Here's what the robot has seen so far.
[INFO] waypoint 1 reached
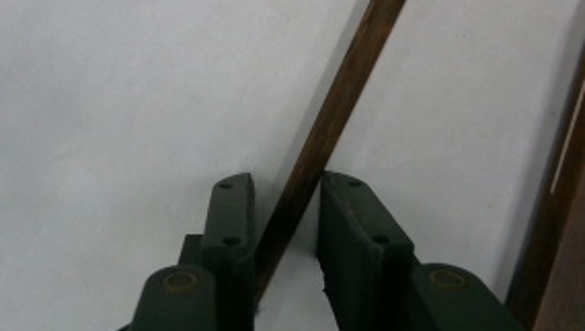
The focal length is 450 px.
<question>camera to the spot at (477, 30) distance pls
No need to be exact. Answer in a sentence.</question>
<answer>The spot at (477, 30) lies at roughly 0.11 meters from the camera.</answer>
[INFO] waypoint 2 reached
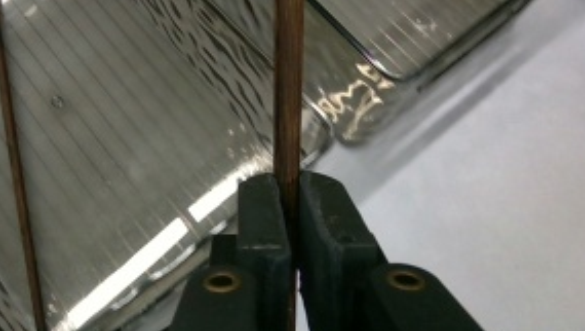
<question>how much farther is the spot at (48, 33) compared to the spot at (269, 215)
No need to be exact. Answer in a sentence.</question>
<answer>The depth gap between the spot at (269, 215) and the farther spot at (48, 33) is 0.17 meters.</answer>
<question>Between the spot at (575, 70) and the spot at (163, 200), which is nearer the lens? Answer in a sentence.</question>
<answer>Of the spot at (163, 200) and the spot at (575, 70), the one in front from the camera's view is the spot at (163, 200).</answer>
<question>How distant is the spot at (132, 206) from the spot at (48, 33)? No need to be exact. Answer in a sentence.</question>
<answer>The direct distance between the spot at (48, 33) and the spot at (132, 206) works out to 0.12 meters.</answer>
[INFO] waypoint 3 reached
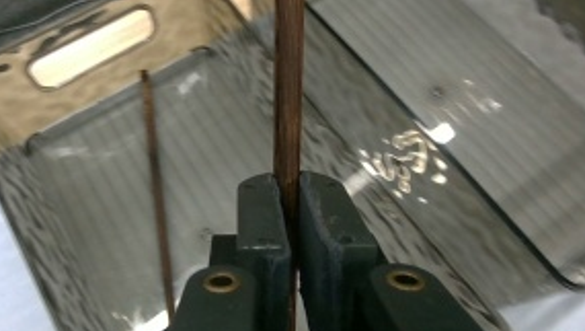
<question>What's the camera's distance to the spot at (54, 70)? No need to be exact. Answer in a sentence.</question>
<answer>From where the picture was taken, the spot at (54, 70) is about 0.26 meters away.</answer>
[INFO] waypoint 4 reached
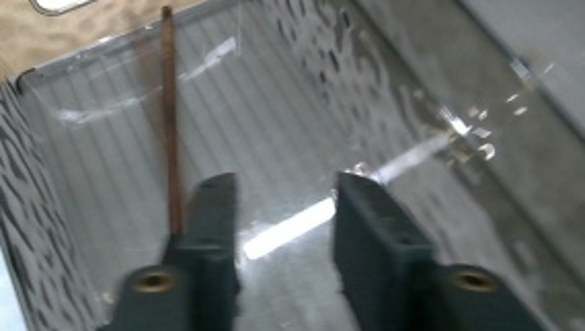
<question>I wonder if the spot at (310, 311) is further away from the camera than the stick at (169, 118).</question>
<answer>Nope.</answer>
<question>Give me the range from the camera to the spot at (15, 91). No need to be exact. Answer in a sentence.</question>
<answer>Measured from the camera, the spot at (15, 91) is 0.23 meters away.</answer>
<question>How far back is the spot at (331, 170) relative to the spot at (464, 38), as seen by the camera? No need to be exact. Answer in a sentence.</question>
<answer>The spot at (331, 170) is more remote from the camera than the spot at (464, 38) by 0.04 meters.</answer>
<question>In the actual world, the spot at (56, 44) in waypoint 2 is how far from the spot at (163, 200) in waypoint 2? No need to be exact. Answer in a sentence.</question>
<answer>distance from the spot at (56, 44) in waypoint 2 to the spot at (163, 200) in waypoint 2 is roughly 0.12 meters</answer>
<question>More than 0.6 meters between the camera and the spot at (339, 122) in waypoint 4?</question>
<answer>Nope.</answer>
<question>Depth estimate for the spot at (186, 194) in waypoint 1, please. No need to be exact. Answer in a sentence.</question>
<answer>The camera sees the spot at (186, 194) in waypoint 1 at a depth of 0.11 meters.</answer>
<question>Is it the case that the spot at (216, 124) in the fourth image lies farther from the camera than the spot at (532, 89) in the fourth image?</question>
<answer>Yep.</answer>
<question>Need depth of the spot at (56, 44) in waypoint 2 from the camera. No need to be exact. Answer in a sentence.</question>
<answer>The camera sees the spot at (56, 44) in waypoint 2 at a depth of 0.26 meters.</answer>
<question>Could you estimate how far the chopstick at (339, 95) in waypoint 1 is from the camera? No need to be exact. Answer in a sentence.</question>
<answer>The estimated depth of the chopstick at (339, 95) in waypoint 1 from the camera is 0.11 meters.</answer>
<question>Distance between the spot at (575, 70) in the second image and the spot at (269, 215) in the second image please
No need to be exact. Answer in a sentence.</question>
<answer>The straight-line distance between the spot at (575, 70) in the second image and the spot at (269, 215) in the second image is 0.28 meters.</answer>
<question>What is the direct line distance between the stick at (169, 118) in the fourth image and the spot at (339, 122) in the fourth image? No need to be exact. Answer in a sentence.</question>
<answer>The real-world distance between the stick at (169, 118) in the fourth image and the spot at (339, 122) in the fourth image is approximately 0.09 meters.</answer>
